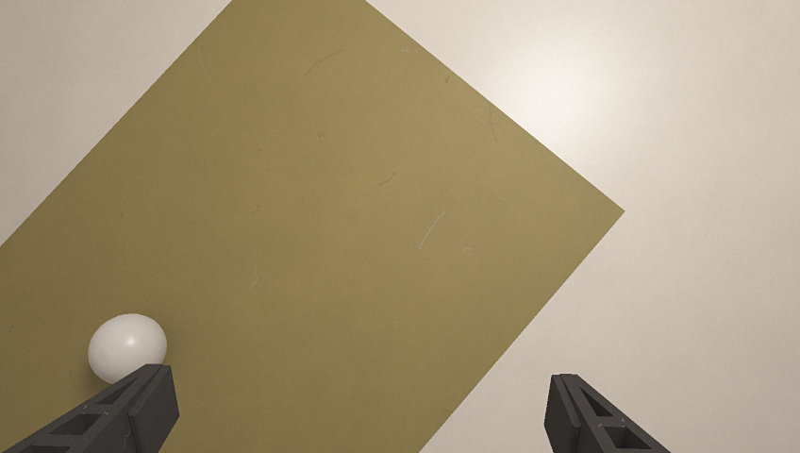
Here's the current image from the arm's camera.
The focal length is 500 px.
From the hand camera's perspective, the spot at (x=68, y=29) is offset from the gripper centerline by 8.9 cm up.
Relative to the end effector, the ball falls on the left.
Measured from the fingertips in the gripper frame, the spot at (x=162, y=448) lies 13.4 cm to the left, 14.5 cm down and 12.3 cm forward.
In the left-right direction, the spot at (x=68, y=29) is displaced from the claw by 21.7 cm to the left.
